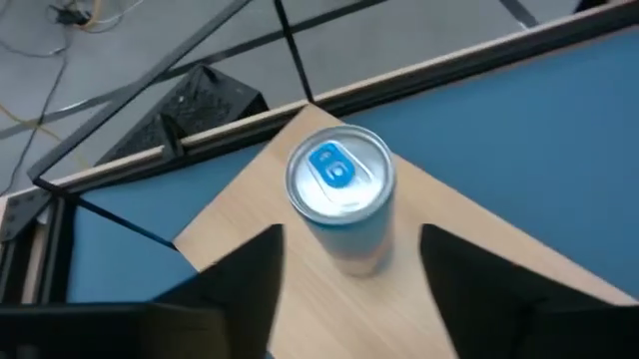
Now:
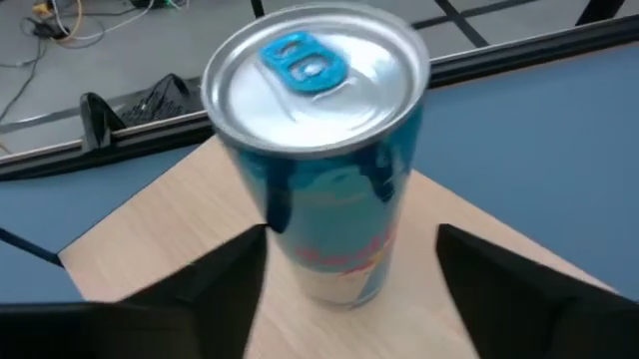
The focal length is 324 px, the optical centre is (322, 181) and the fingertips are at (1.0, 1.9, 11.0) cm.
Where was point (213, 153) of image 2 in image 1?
[266, 160]
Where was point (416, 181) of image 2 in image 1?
[417, 177]
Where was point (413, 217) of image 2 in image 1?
[415, 205]
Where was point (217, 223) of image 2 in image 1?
[278, 217]
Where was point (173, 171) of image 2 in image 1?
[239, 178]
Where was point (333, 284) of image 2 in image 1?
[360, 264]
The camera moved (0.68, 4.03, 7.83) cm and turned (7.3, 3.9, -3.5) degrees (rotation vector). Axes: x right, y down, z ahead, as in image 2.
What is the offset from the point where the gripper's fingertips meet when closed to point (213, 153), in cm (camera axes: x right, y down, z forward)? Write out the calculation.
Match in image 1: (266, 160)
Lens distortion: small
Corrected for the turn = (266, 160) rotated by (-7.3, -3.9, 3.5) degrees = (243, 197)
Shift in y = 197 - 153 = 44 px
Pixels from centre = 197 - 181 = 16 px
Depth = (focal length × move down - pixels from centre × move ahead) / shift = (324 × 4.03 - 16 × 7.83) / 44 = (1305.72 - 125.28) / 44 = 1180.44 / 44 = 26.8 cm
Right of the camera = (x - centre x) × depth / focal length = (213 - 322) × 26.8 / 324 = -9.0 cm
Down from the camera = (y - centre y) × depth / focal length = (153 - 181) × 26.8 / 324 = -2.3 cm
From the fingertips = (right, down, depth) - fingertips = (-9.0, -2.3, 26.8) - (1.0, 1.9, 11.0) = (-10.0, -4.2, 15.8) cm
Between the fingers? no
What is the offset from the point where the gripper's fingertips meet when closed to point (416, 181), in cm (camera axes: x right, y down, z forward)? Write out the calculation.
Match in image 1: (417, 177)
Lens distortion: small
Corrected for the turn = (417, 177) rotated by (-7.3, -3.9, 3.5) degrees = (393, 223)
Shift in y = 223 - 181 = 42 px
Pixels from centre = 223 - 181 = 42 px
Depth = (focal length × move down - pixels from centre × move ahead) / shift = (324 × 4.03 - 42 × 7.83) / 42 = (1305.72 - 328.86) / 42 = 976.86 / 42 = 23.3 cm
Right of the camera = (x - centre x) × depth / focal length = (416 - 322) × 23.3 / 324 = 6.8 cm
Down from the camera = (y - centre y) × depth / focal length = (181 - 181) × 23.3 / 324 = 0.0 cm
From the fingertips = (right, down, depth) - fingertips = (6.8, 0.0, 23.3) - (1.0, 1.9, 11.0) = (5.8, -1.9, 12.3) cm
Between the fingers? no
